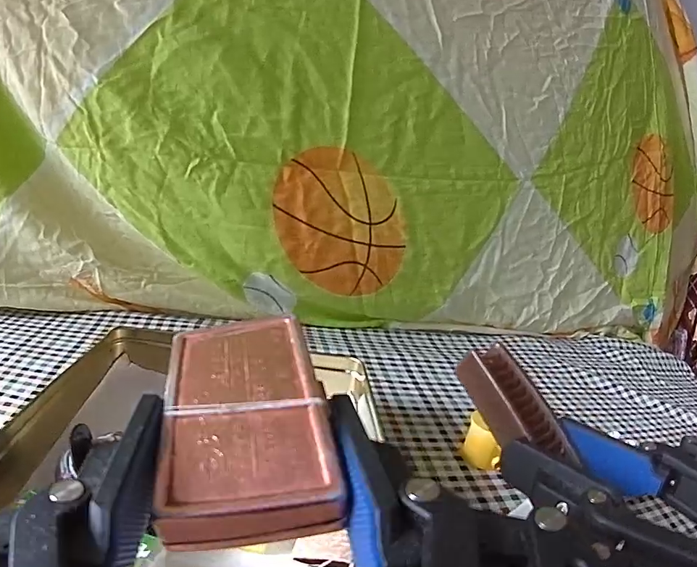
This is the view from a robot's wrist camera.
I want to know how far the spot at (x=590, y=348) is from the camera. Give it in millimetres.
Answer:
The camera is separated from the spot at (x=590, y=348) by 583 millimeters.
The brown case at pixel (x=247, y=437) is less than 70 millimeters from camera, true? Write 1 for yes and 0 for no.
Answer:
0
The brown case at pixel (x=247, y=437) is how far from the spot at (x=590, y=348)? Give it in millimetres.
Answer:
Straight-line distance, the spot at (x=590, y=348) to the brown case at pixel (x=247, y=437): 624 millimeters.
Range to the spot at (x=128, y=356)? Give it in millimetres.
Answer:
In this image, the depth of the spot at (x=128, y=356) is roughly 319 millimeters.
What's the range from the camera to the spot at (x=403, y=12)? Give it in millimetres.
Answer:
The estimated depth of the spot at (x=403, y=12) from the camera is 433 millimeters.
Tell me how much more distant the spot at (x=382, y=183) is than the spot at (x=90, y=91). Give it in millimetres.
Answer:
Relative to the camera, the spot at (x=382, y=183) is deeper than the spot at (x=90, y=91) by 116 millimeters.
